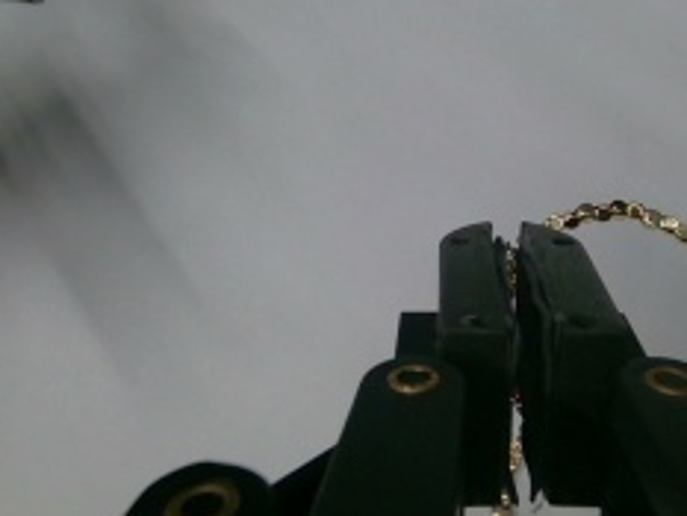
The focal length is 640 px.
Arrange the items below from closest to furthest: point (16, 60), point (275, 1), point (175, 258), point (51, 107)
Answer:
point (175, 258), point (275, 1), point (51, 107), point (16, 60)

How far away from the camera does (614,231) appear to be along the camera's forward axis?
0.621 ft

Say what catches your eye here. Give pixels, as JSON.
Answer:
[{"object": "gold chain bracelet", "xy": [682, 263]}]

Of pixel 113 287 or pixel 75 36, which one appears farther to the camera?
pixel 75 36

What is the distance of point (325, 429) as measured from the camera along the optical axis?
0.209m

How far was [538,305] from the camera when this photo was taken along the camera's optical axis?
0.081m

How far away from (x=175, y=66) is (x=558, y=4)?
0.555 feet

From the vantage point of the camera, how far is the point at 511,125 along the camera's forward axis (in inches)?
8.53

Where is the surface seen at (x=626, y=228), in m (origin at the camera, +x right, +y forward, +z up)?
(0.088, 0.188, 0.009)

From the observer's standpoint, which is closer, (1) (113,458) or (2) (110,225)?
(1) (113,458)

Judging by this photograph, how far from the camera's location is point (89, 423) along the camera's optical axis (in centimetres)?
24.7

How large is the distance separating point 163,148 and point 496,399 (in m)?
0.234

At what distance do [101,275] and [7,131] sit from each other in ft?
0.354

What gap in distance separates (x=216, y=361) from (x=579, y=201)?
0.444 feet

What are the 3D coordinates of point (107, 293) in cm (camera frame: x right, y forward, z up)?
(-9.0, 26.6, -1.3)

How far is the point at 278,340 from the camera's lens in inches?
8.93

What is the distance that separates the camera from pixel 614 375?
0.228 feet

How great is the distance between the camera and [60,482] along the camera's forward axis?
0.244 meters
